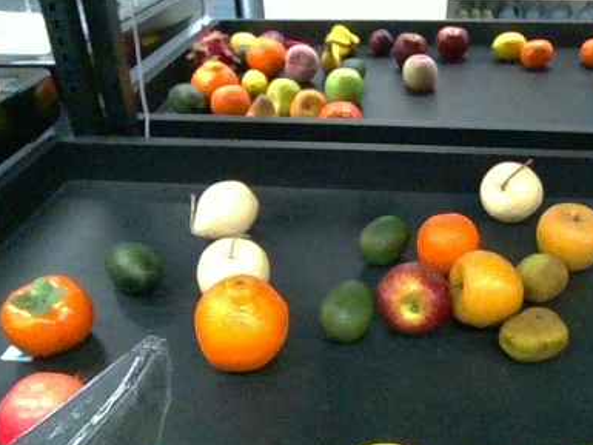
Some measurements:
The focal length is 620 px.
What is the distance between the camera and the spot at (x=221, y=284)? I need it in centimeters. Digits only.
65.6
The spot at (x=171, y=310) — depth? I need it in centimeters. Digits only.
76.3
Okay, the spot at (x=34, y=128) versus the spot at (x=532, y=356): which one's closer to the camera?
spot at (x=532, y=356)
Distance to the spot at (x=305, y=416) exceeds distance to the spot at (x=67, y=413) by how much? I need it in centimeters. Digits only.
52.2
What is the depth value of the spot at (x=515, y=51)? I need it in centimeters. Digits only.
188.7
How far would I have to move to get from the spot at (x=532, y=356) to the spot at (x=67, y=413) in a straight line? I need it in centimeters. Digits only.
62.7
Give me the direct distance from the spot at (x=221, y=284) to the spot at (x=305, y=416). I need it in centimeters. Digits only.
16.2
